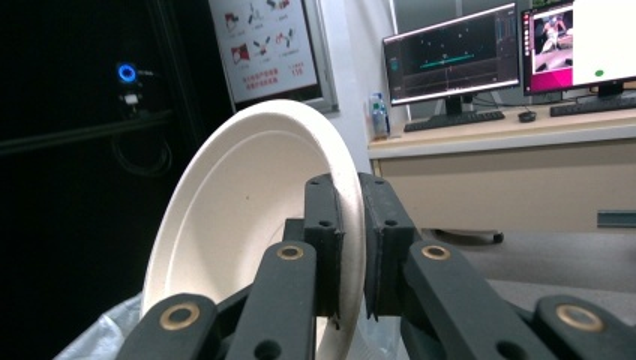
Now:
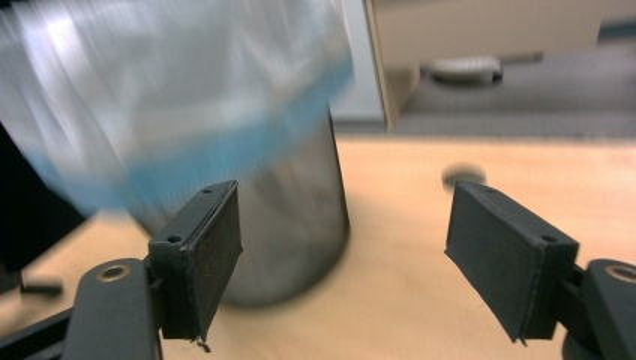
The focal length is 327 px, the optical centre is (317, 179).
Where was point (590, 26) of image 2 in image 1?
[588, 215]
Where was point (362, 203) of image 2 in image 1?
out of view
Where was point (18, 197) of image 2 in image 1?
out of view
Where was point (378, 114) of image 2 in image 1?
hidden
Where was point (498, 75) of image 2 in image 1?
[499, 236]
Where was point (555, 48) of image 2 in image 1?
[558, 229]
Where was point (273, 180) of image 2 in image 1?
out of view
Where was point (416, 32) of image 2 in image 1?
[422, 198]
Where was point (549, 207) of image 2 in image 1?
out of view
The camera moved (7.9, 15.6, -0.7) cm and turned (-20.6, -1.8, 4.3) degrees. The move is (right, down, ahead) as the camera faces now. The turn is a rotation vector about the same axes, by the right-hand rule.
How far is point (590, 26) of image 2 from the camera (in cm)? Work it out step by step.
Same point in image 1: (588, 215)
Lens distortion: small
With the camera's turn undone = (588, 215) rotated by (20.6, 1.8, -4.3) degrees = (614, 72)
Disparity in y = 72 − 26 = 46 px
Pixels from centre = 72 − 179 = -107 px
Depth = (focal length × move down − pixels from centre × move ahead) ÷ disparity = (327 × 15.6 − (-107) × (-0.7)) ÷ 46 = (5101.2 − 74.9) ÷ 46 = 5026.3 ÷ 46 = 109.3 cm
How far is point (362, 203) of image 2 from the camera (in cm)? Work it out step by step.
Same point in image 1: out of view, so can't triangulate
Depth by eye ≈ 40.2 cm
